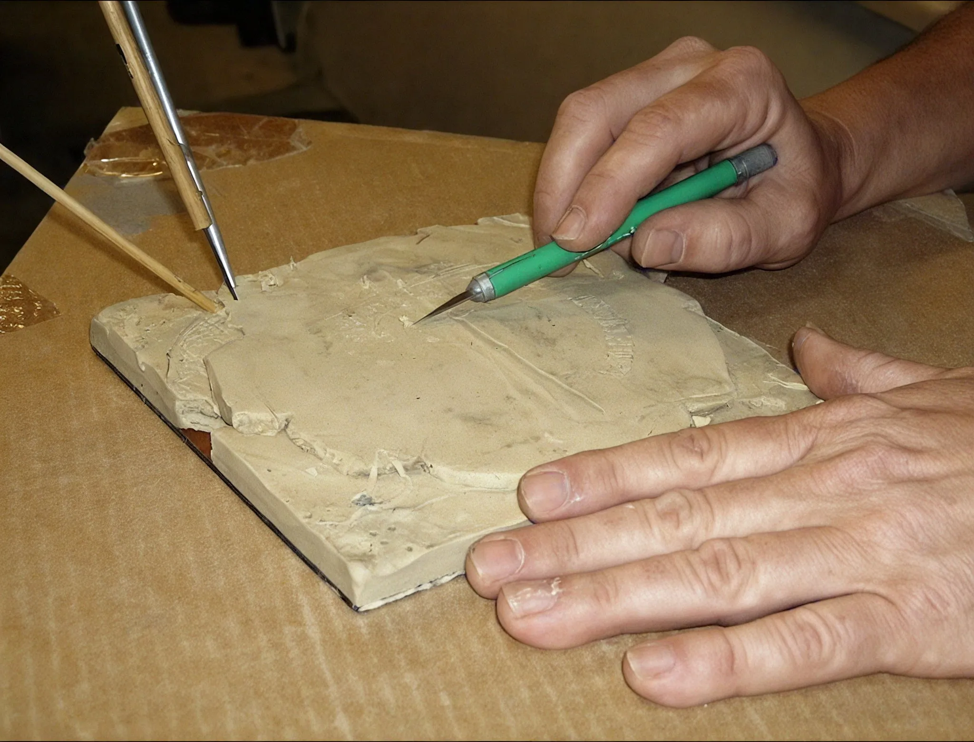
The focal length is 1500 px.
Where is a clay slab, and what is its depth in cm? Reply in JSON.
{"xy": [427, 390], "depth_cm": 44.1}
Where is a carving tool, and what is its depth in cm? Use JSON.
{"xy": [635, 217], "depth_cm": 49.0}
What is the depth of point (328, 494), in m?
0.415
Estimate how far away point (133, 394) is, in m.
0.468
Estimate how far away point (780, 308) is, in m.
0.517
